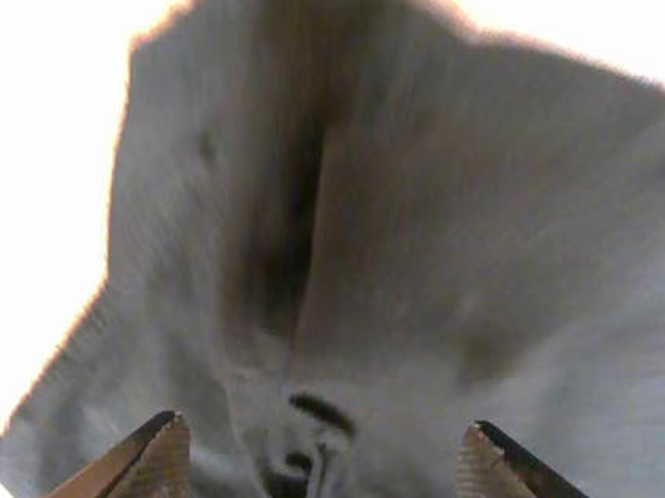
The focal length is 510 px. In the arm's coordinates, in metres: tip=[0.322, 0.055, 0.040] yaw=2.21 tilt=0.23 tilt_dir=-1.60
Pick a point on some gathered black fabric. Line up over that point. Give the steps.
Gathered black fabric: pixel (449, 234)
Where the gripper would land: (357, 325)
Offset right in the image ≈ 0.023 m
Offset up in the image ≈ 0.028 m
Image right, in the arm's axes = (cos(yaw), sin(yaw)) = (cos(2.21), sin(2.21)) = (-0.597, 0.803)
Image up, in the arm's axes = (-sin(yaw), cos(yaw)) = (-0.803, -0.597)
Move = offset right × image right + offset up × image up = 0.023 × (-0.597, 0.803) + 0.028 × (-0.803, -0.597) = (-0.036, 0.002) m
Target = tip + move = (0.322, 0.055) + (-0.036, 0.002) = (0.286, 0.057) m
Length of the move = √((-0.036)² + 0.002²) = 0.036 m
Lined up to begin with (within 0.02 m)? 0.036 ≥ 0.02, so no
